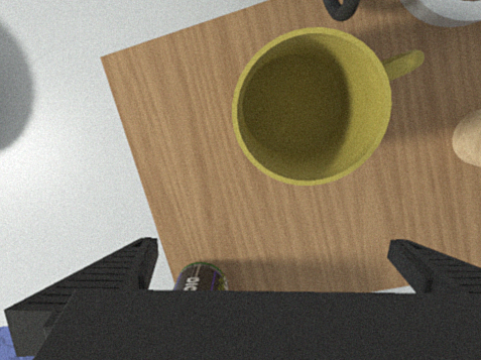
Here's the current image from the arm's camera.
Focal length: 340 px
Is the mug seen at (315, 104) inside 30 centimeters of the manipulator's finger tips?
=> yes
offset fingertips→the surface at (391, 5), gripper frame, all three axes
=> right: 11.4 centimeters, up: 10.7 centimeters, forward: 19.0 centimeters
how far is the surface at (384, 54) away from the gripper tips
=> 22.9 centimeters
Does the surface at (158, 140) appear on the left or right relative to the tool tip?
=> left
